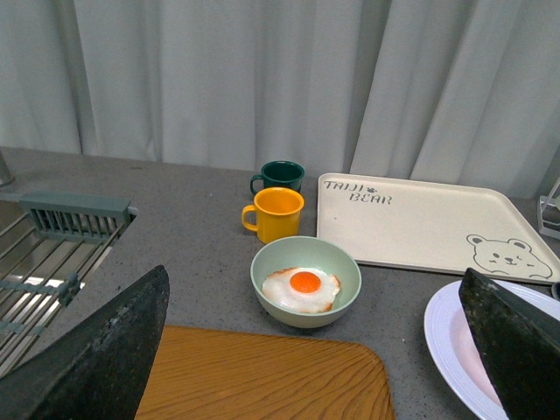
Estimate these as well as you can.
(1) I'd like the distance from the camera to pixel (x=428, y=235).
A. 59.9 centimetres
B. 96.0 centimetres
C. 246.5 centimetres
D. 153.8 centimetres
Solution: A
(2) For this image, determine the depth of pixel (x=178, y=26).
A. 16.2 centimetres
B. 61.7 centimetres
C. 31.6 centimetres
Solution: B
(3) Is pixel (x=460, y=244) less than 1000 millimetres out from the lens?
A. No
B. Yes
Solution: B
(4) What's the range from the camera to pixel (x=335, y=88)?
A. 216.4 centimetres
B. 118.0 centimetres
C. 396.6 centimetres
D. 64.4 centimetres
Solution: D
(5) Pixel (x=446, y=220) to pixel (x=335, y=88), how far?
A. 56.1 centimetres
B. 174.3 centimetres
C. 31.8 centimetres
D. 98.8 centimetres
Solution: C
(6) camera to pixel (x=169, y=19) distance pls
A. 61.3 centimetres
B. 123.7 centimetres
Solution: A
